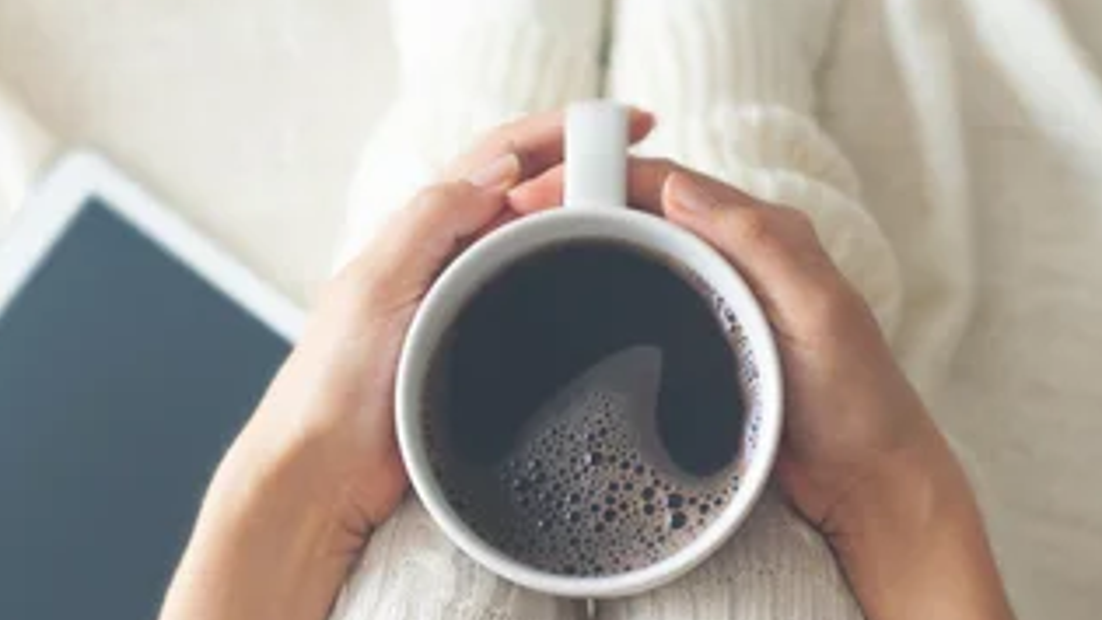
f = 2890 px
**Measure how far the white knit sock at (750, 131) and the white ceramic mug at (554, 232) are from each other. In cm, please. No need to be exact. Number only.**
19

**Next, the distance between the surface at (1079, 302) and the surface at (1, 429). In cm, please. No need to be exact. Number only.**
35

**Find the distance between the surface at (1, 429) and the camera. In cm, please. No need to be exact. Number only.**
94

**dist the surface at (309, 253) to the surface at (1023, 415)? In cm, please. No need to be exact. Number only.**
24

